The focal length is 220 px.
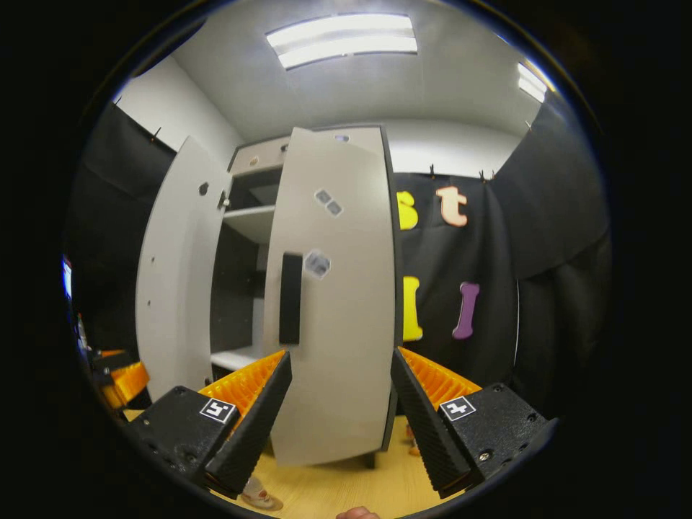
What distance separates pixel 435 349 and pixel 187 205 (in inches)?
43.57

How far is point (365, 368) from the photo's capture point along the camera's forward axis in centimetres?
35.7

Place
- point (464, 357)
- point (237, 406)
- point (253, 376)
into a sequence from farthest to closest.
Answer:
point (464, 357) → point (253, 376) → point (237, 406)

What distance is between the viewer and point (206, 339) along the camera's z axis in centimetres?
50.4

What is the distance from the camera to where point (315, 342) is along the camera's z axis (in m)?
0.367

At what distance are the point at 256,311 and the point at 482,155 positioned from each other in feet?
5.906

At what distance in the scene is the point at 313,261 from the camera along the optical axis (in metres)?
0.407

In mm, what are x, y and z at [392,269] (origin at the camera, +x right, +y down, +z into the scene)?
(90, 20, 419)

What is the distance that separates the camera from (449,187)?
1.044 metres

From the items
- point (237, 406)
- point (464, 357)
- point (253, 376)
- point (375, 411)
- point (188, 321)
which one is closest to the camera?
point (237, 406)

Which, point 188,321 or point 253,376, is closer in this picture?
point 253,376

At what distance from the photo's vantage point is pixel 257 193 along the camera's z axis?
780mm

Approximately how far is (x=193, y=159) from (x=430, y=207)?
1.054 meters

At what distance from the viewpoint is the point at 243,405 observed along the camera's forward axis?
2.71 inches

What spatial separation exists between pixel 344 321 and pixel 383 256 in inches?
6.20

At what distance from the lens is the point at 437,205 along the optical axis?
1.027 metres

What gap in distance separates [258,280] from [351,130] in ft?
2.355

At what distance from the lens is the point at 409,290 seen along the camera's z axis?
906 millimetres

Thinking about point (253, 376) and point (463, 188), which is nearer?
point (253, 376)

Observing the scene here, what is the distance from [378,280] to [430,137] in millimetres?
1529

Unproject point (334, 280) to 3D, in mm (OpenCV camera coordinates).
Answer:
(-20, 43, 402)

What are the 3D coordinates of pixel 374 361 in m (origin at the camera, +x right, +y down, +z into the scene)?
(0.055, 0.213, 0.362)

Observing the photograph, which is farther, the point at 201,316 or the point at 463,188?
the point at 463,188
